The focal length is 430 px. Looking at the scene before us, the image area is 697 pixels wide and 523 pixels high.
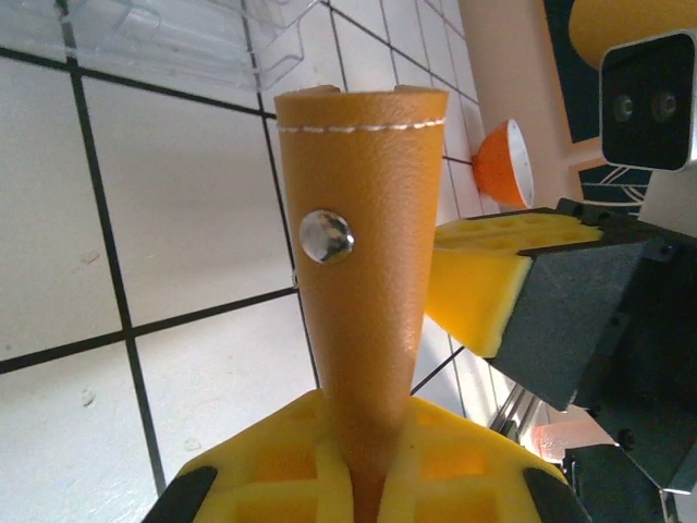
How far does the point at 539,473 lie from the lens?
0.205ft

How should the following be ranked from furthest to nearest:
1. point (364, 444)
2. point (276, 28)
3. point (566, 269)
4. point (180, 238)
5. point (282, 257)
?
point (276, 28) → point (282, 257) → point (180, 238) → point (566, 269) → point (364, 444)

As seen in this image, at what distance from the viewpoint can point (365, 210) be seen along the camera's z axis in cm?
4.8

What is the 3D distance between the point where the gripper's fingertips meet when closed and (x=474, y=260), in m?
0.061

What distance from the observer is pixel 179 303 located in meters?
0.178

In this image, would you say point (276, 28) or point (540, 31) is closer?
point (276, 28)

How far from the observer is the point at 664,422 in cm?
12.6

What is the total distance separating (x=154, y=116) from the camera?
18.2 centimetres

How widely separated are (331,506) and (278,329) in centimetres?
16.7

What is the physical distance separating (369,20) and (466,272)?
32.9 cm

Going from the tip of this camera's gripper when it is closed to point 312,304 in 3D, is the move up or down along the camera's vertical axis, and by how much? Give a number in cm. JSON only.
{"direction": "up", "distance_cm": 2.9}

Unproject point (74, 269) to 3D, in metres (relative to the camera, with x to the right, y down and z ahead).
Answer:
(-0.093, 0.002, 0.147)

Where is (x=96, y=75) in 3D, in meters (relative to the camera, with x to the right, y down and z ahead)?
(-0.096, -0.072, 0.164)

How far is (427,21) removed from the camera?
1.674ft

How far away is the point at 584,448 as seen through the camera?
38.8 cm

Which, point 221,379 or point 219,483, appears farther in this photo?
point 221,379

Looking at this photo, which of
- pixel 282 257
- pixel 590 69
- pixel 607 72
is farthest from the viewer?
pixel 590 69

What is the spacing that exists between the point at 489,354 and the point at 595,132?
2.060 ft

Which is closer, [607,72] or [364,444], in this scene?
[364,444]

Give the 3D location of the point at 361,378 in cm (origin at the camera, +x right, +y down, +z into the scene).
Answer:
(0.2, 1.5, 5.6)

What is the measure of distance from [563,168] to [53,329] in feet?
2.237

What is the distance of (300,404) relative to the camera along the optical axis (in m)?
0.086

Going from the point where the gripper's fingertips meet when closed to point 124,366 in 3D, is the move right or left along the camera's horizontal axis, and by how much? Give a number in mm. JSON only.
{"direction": "left", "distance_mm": 82}

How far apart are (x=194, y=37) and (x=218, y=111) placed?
0.035m

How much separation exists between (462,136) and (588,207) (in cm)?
41.0

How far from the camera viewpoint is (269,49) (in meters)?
0.253

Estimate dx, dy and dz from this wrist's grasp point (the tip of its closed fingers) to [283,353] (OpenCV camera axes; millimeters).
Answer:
(-34, 12, 130)
